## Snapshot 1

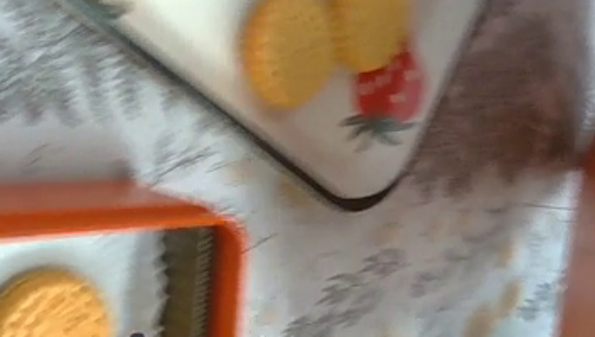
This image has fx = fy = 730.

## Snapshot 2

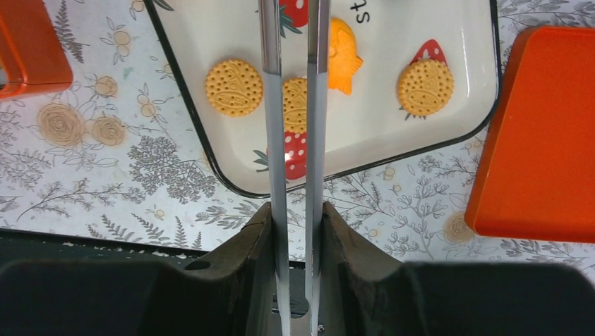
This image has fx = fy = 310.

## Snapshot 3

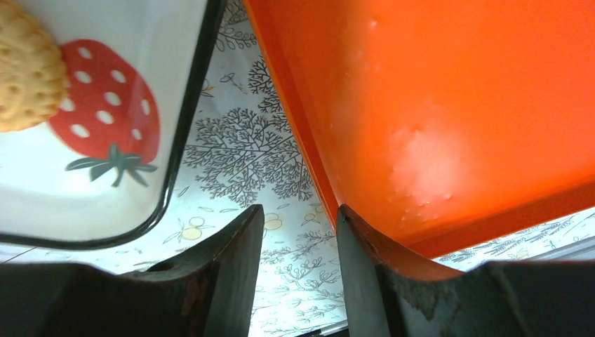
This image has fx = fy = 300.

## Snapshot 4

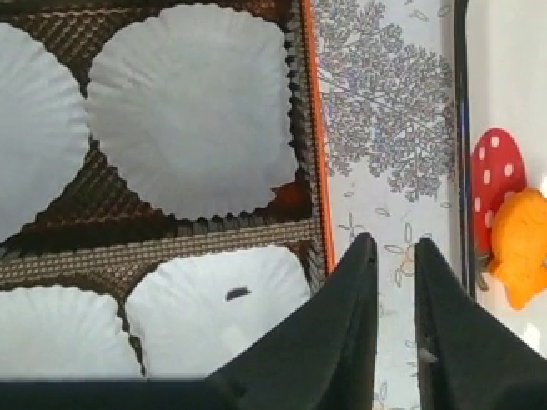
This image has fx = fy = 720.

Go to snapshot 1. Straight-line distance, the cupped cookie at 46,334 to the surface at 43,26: 10.7 centimetres.
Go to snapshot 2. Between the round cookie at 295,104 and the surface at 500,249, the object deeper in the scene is the surface at 500,249.
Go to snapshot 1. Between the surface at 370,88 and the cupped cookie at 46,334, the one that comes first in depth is the cupped cookie at 46,334.
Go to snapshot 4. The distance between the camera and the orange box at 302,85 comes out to 29.2 centimetres.
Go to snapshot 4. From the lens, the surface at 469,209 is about 33.8 centimetres away.
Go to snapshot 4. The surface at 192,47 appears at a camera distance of 31.2 centimetres.
